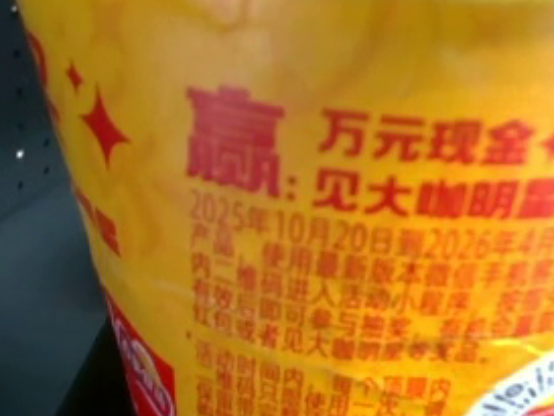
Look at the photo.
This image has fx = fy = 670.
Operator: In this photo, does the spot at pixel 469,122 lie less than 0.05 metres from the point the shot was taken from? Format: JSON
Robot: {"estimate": true}
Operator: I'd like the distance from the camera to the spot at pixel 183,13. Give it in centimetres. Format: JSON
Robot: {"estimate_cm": 4.0}
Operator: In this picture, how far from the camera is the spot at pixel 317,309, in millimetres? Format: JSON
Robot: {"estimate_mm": 48}
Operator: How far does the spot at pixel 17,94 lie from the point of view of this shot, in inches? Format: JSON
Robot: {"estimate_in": 16.6}
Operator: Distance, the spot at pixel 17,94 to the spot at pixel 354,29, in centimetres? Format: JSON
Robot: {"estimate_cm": 42.5}
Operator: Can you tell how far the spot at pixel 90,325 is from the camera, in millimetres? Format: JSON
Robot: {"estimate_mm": 400}
